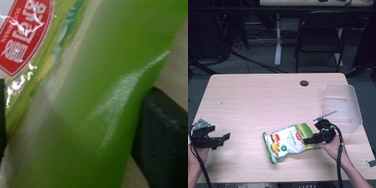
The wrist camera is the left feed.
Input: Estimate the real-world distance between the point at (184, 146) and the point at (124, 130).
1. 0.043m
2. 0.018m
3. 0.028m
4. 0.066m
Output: 2. 0.018m
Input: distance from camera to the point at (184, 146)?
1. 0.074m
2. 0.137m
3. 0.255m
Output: 1. 0.074m
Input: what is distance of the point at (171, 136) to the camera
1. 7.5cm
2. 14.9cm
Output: 1. 7.5cm
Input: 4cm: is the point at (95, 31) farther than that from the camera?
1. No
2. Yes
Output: 2. Yes
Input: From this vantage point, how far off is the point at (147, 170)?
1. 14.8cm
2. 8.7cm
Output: 2. 8.7cm
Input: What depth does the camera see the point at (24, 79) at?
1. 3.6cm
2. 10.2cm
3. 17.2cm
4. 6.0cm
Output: 2. 10.2cm
